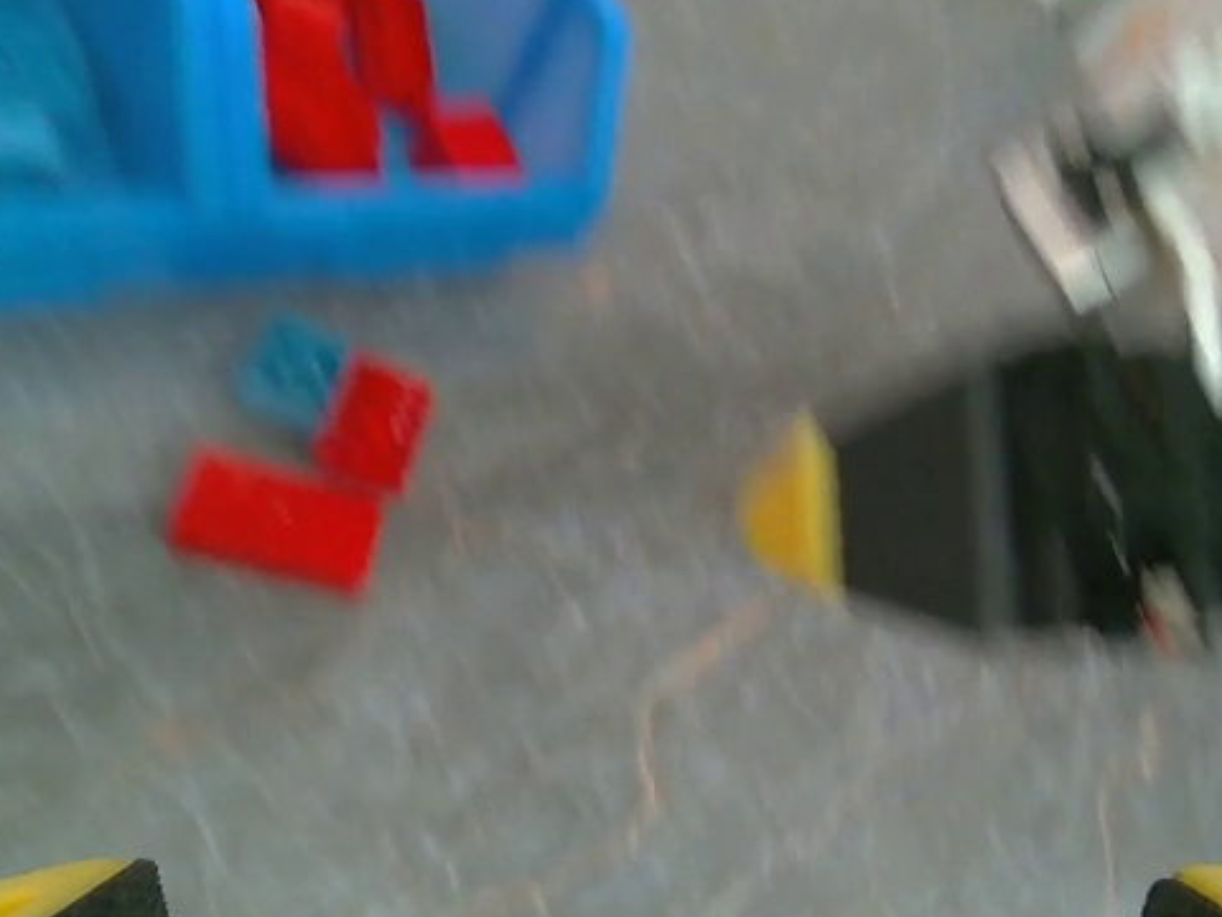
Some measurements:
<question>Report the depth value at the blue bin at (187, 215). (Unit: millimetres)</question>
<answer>318 mm</answer>
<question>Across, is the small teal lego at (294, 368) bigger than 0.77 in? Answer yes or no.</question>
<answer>yes</answer>
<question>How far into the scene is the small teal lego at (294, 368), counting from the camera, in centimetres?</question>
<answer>35.4 cm</answer>
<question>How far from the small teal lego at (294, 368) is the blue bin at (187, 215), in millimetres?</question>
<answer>60 mm</answer>
